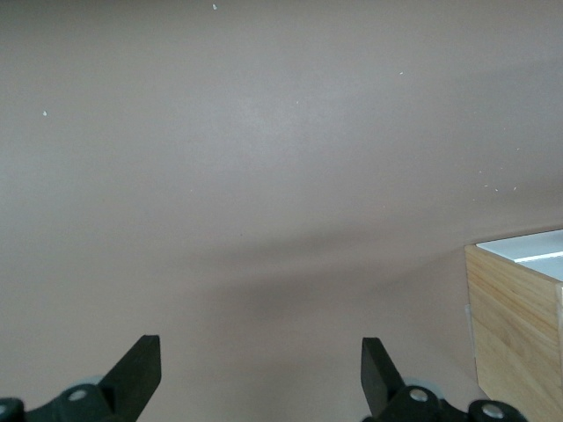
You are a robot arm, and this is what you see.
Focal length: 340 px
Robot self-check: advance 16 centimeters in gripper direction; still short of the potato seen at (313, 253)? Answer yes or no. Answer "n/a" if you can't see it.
n/a
